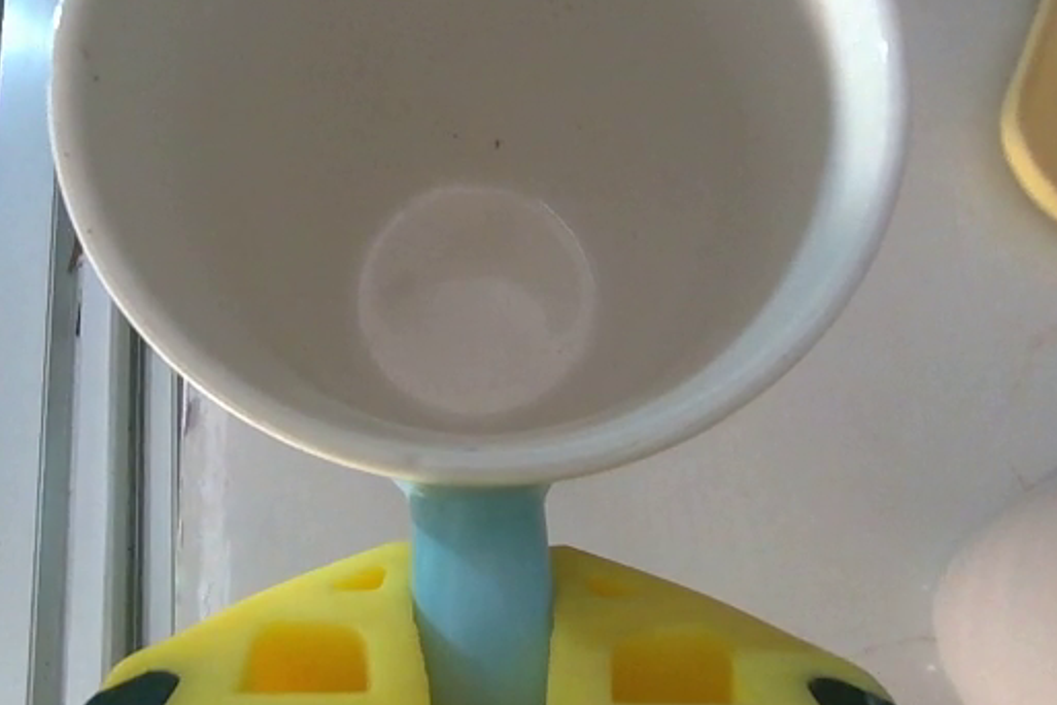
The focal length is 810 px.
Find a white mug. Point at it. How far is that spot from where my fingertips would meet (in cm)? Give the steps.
Where the fingertips would meet: at (489, 584), depth ≈ 9.4 cm
White mug: at (479, 118), depth ≈ 12.9 cm
Ahead = object depth - fingertip depth = 12.9 - 9.4 = 3.5 cm
Right of the fingertips ≈ -0.1 cm
Down from the fingertips ≈ -6.2 cm
Total distance = sqrt(ahead^2 + right^2 + down^2) = sqrt(3.5^2 + (-0.1)^2 + (-6.2)^2) = 7.1 cm
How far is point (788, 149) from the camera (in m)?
0.091
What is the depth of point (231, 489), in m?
0.210
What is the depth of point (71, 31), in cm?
7.6
